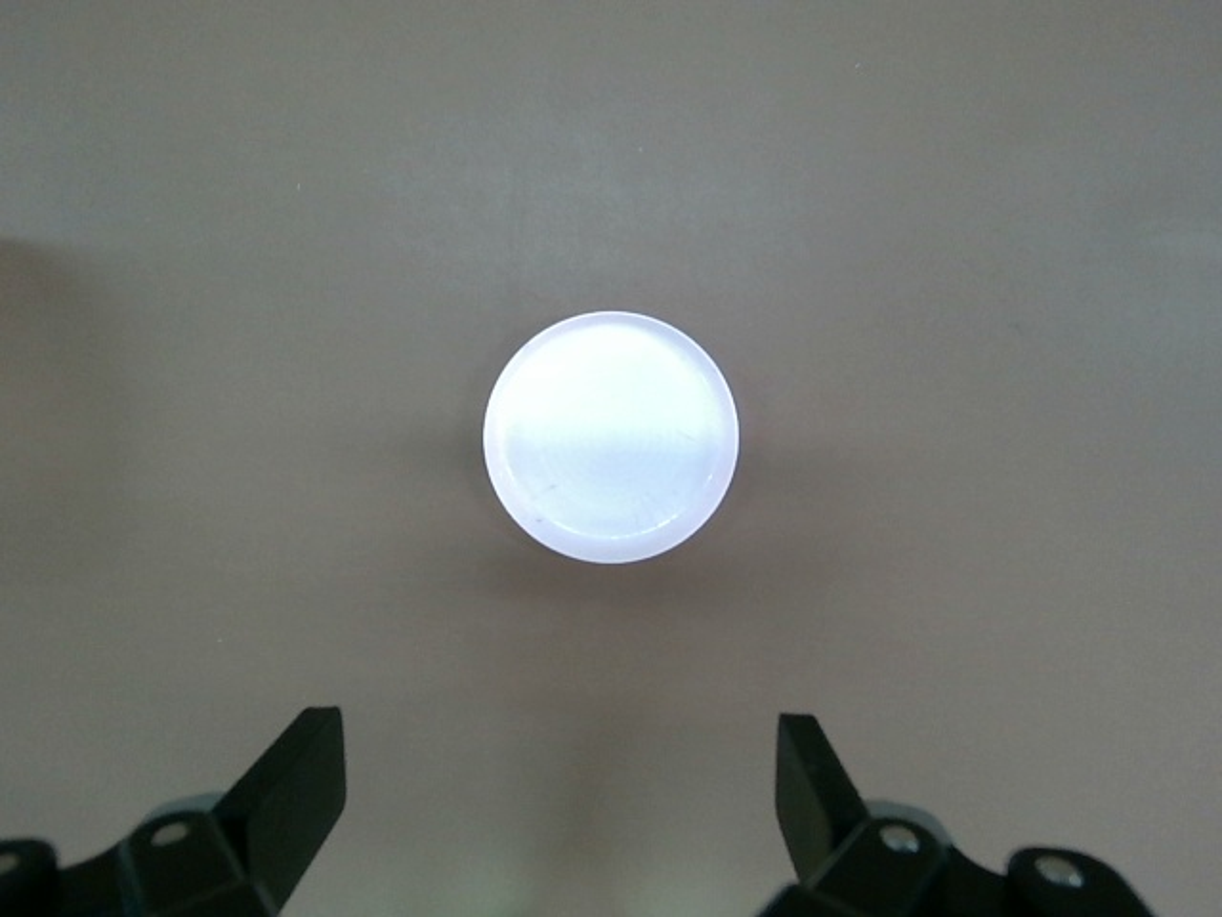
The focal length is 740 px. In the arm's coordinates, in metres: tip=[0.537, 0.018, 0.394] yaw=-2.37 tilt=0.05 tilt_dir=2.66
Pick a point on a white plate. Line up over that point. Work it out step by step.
White plate: pixel (611, 436)
Where the gripper would land: (587, 454)
Gap right in the picture ≈ 0.019 m
Gap up in the picture ≈ 0.014 m
Picture right, in the arm's axes = (cos(yaw), sin(yaw)) = (cos(-2.37), sin(-2.37)) = (-0.717, -0.697)
Picture up, in the arm's axes = (-sin(yaw), cos(yaw)) = (0.697, -0.717)
Move = gap right × picture right + gap up × picture up = 0.019 × (-0.717, -0.697) + 0.014 × (0.697, -0.717) = (-0.004, -0.023) m
Goal = tip + move = (0.537, 0.018) + (-0.004, -0.023) = (0.533, -0.005) m
Distance to move = √((-0.004)² + (-0.023)²) = 0.023 m
Lined up before the move (within 0.02 m)? 0.023 ≥ 0.02, so no
